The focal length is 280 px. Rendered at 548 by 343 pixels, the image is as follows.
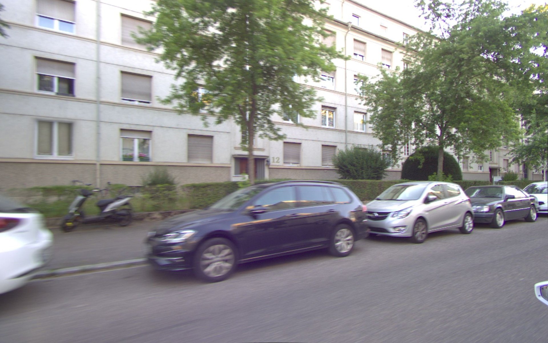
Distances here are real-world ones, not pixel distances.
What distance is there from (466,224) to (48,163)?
17420mm

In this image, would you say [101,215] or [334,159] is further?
[334,159]

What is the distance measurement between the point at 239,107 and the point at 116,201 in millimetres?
4922

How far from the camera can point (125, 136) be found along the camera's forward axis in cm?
1587

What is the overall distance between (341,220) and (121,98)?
571 inches

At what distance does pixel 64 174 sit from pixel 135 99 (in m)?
5.07

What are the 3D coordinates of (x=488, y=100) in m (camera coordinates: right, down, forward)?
(12.51, -4.15, 16.52)

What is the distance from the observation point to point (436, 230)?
322 inches

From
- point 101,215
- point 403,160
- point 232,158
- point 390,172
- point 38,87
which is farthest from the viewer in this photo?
point 390,172

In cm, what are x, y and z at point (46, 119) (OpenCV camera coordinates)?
(-1106, -251, 1352)

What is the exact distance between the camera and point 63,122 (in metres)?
14.0

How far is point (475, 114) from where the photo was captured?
45.0 ft

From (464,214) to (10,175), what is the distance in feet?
59.7

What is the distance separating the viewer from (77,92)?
1416 centimetres

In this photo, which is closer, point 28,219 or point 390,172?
point 28,219

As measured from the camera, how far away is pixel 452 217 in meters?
7.72

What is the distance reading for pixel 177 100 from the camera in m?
8.60

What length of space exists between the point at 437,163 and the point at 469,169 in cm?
2245

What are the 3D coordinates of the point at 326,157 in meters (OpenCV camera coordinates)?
(4.08, -1.23, 22.72)

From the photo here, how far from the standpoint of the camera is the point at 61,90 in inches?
563

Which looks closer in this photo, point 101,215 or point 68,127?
point 101,215

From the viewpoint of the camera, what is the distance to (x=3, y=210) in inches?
127

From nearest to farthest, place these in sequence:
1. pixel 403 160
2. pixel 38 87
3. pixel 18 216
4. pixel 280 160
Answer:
pixel 18 216 → pixel 38 87 → pixel 280 160 → pixel 403 160
